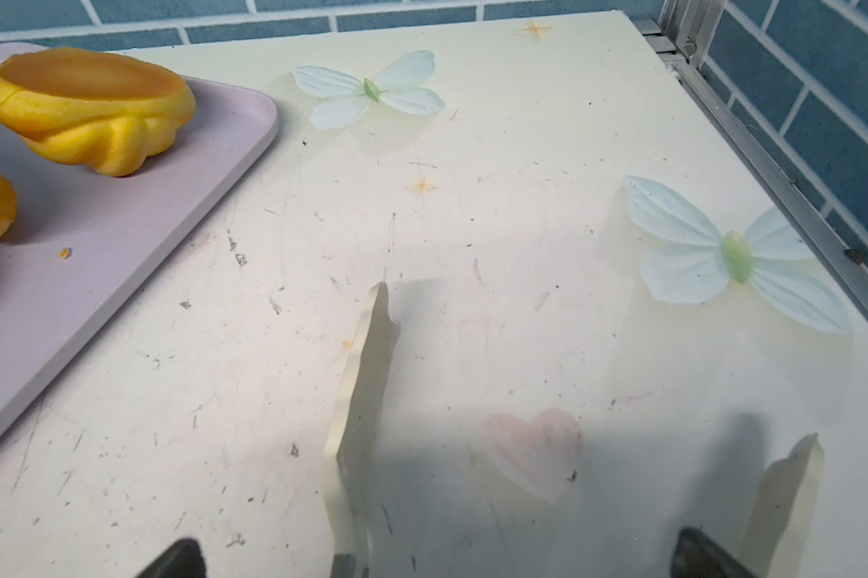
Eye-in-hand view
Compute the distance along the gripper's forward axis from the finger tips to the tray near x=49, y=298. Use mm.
About 133 millimeters, forward only.
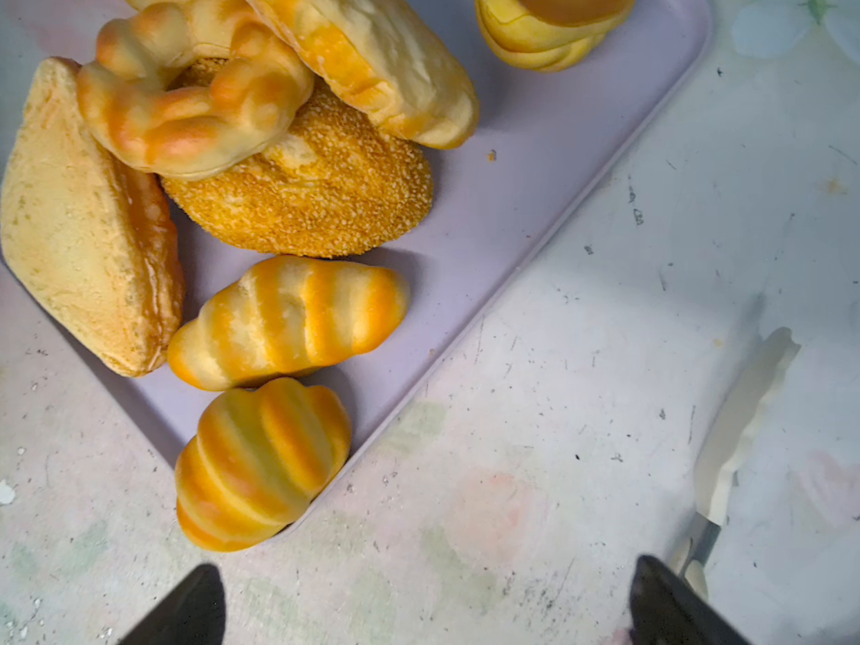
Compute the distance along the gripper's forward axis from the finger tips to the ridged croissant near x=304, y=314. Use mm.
About 149 millimeters, forward only.
